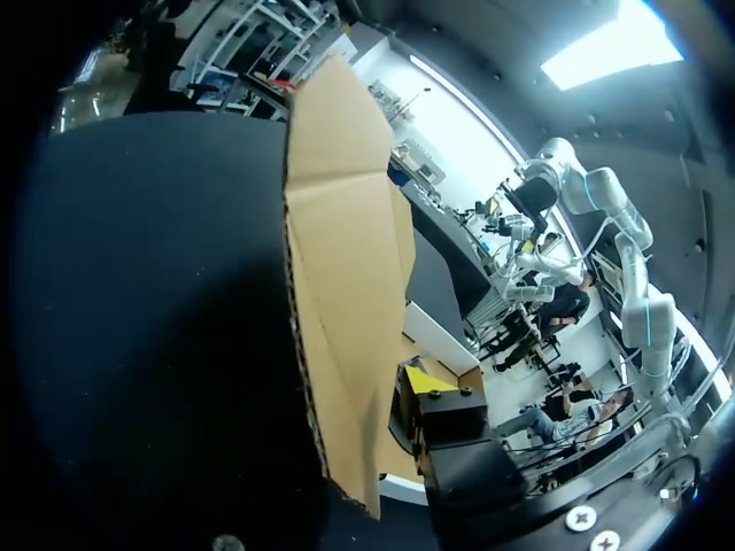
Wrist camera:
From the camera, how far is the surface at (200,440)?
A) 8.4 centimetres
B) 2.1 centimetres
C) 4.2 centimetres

A) 8.4 centimetres

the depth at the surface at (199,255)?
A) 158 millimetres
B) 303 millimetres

A) 158 millimetres

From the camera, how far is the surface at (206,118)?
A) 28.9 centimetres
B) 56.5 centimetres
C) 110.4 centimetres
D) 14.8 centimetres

A) 28.9 centimetres

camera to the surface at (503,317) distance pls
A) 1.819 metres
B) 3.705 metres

A) 1.819 metres

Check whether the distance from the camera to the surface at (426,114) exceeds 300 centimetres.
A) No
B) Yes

B) Yes

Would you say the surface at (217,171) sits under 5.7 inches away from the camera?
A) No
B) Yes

A) No

